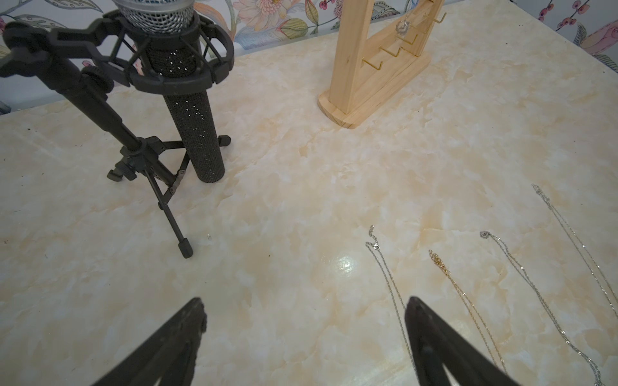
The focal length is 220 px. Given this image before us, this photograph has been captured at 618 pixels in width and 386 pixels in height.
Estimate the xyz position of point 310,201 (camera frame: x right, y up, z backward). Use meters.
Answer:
(0.006, -0.017, -0.303)

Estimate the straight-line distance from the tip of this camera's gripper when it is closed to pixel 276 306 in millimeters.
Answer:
173

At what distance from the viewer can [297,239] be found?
28.1 cm

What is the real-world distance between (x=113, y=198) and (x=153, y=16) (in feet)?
0.871

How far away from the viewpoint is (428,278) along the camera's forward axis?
26.0cm

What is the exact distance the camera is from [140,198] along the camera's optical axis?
0.997ft

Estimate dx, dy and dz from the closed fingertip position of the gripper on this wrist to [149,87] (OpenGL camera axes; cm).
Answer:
(-10.8, 11.5, -5.4)

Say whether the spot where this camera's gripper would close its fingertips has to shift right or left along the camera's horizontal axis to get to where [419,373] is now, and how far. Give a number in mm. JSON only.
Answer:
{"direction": "right", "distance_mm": 45}

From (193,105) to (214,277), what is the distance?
0.182 meters

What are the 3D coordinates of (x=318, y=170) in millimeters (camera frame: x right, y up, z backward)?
(18, 24, -324)

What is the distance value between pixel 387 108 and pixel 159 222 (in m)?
0.391

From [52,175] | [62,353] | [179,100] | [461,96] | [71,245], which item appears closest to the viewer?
[179,100]

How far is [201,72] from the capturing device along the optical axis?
166 millimetres

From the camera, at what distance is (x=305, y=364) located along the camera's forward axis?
22.4 centimetres

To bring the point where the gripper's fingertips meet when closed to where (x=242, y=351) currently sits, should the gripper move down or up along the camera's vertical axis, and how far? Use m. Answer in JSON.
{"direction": "down", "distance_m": 0.111}

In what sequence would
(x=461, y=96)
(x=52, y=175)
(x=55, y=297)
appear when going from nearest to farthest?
(x=55, y=297)
(x=52, y=175)
(x=461, y=96)

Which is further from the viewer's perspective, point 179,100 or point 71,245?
point 71,245

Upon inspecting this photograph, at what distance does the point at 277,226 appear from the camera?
288 millimetres

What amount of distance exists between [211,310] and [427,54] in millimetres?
540

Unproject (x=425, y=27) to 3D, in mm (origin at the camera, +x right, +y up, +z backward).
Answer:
(209, 264, -379)

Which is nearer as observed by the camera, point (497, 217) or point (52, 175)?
point (497, 217)

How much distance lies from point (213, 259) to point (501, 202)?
0.395 meters

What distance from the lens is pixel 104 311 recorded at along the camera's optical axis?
0.802 feet

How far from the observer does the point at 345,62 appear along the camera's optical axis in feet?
0.963

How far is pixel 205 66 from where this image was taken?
167 millimetres

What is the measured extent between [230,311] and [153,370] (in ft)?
0.657

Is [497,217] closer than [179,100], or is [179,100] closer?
[179,100]
